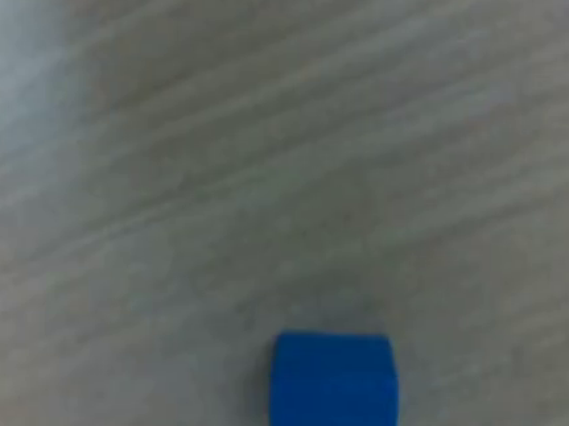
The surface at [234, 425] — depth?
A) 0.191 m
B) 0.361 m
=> A) 0.191 m
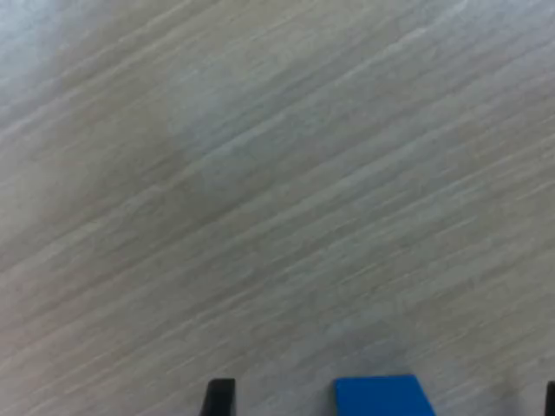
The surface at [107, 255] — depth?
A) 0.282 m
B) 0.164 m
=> B) 0.164 m
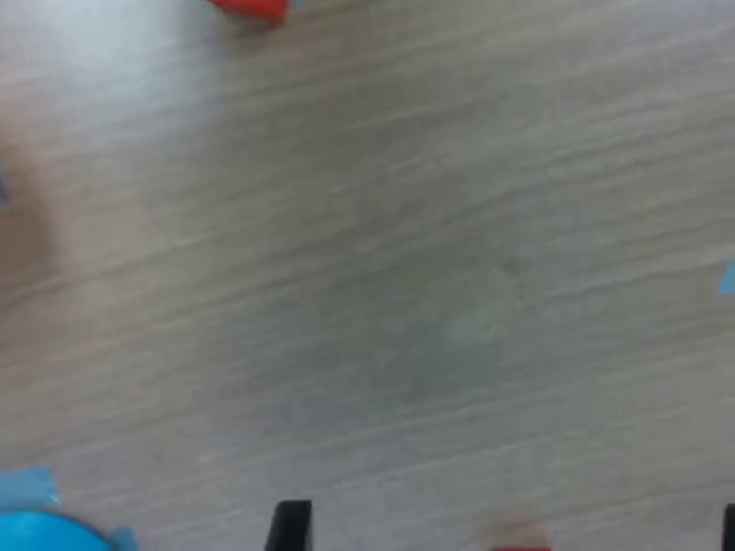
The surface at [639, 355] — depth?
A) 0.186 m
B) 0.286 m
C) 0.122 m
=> B) 0.286 m
